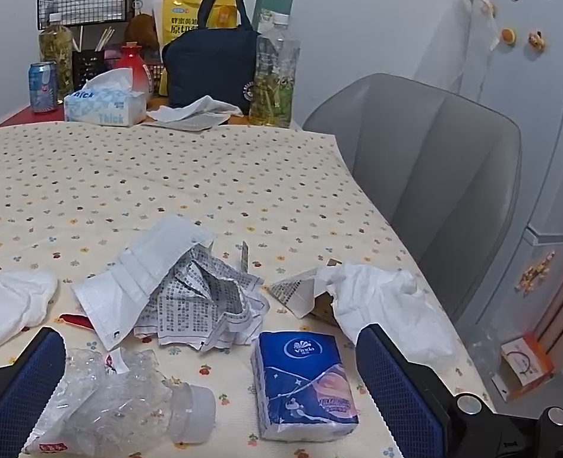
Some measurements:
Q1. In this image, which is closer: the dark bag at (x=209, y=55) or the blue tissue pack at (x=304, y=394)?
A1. The blue tissue pack is closer to the camera.

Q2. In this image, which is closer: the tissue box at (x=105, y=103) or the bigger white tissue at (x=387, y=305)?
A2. The bigger white tissue is closer to the camera.

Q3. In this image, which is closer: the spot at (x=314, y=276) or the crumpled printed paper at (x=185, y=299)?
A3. The crumpled printed paper at (x=185, y=299) is closer to the camera.

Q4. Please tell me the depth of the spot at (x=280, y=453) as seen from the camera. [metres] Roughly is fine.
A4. That's 0.17 metres.

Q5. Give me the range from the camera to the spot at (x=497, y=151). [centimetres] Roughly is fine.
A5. Maybe 54 centimetres.

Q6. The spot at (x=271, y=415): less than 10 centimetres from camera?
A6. No

